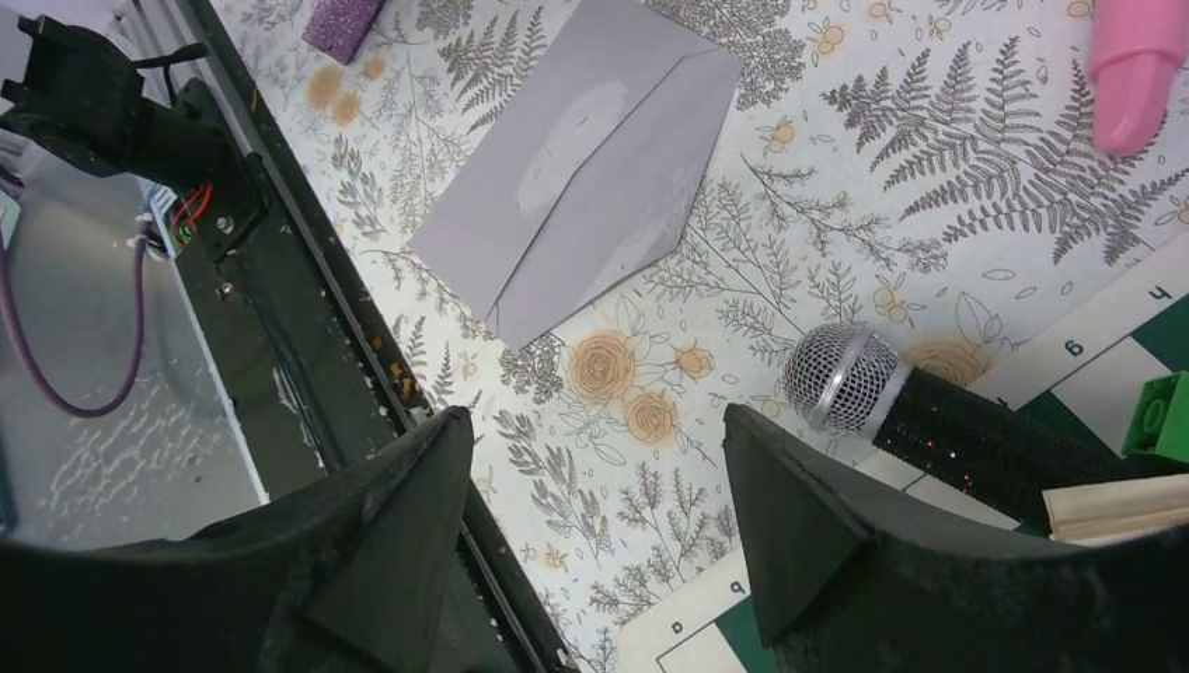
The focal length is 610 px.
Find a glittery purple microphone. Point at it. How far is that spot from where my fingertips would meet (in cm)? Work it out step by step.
Where the fingertips would meet: pixel (597, 418), depth ≈ 14.9 cm
Glittery purple microphone: pixel (1001, 456), depth ≈ 23.1 cm
Ahead = object depth − fingertip depth = 23.1 − 14.9 = 8.2 cm
Right of the fingertips ≈ 15.5 cm
Down from the fingertips ≈ 2.5 cm
Total distance = √(ahead² + right² + down²) = √(8.2² + 15.5² + 2.5²) = 17.7 cm
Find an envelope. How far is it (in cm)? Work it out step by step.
Location: (558, 213)
Edge pixels: (485, 322), (693, 34)
Apparent span = √((693 − 485)² + (322 − 34)²) = 355 px
Physical span ≈ 21.8 cm
Depth = focal length × physical span / apparent span = 610 × 21.8 / 355 = 37.5 cm
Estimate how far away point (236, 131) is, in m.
0.539
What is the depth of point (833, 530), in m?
0.079
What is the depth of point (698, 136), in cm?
35.0
